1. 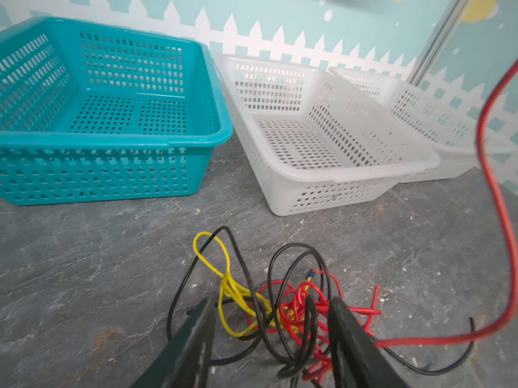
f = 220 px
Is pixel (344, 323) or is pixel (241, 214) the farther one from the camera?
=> pixel (241, 214)
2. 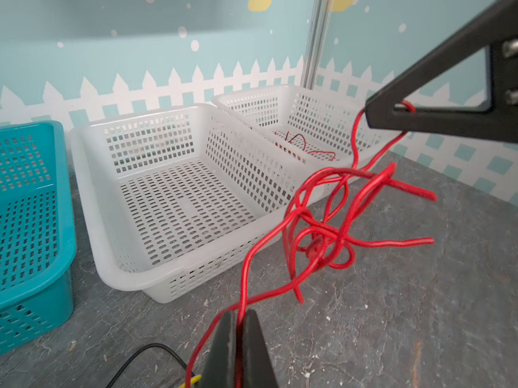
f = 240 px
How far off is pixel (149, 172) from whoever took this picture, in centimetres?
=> 45.3 centimetres
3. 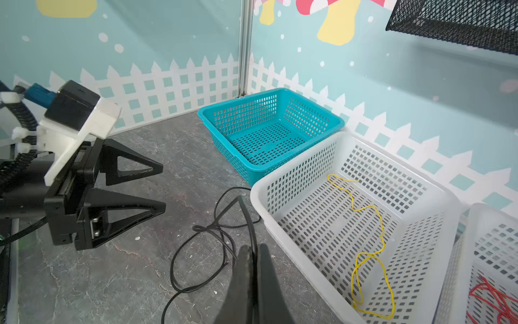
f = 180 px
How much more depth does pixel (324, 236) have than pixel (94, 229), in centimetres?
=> 18.0 centimetres
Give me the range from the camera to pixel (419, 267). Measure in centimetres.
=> 27.2 centimetres
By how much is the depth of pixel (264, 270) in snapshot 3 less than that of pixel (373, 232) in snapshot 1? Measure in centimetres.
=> 24.8 centimetres
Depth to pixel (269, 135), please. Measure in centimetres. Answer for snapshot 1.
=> 43.8 centimetres
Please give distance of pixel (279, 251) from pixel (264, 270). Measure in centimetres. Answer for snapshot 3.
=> 31.4 centimetres
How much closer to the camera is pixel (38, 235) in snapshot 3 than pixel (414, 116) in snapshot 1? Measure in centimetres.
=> 23.4 centimetres
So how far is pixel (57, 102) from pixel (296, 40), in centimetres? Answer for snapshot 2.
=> 63.2 centimetres
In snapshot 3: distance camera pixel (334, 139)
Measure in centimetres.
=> 45.7 centimetres
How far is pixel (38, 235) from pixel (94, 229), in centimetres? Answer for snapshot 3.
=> 25.5 centimetres
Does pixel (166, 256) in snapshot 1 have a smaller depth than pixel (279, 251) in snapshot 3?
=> yes
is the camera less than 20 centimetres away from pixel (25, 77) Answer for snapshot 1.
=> no
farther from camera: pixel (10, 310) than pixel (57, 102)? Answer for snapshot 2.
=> no
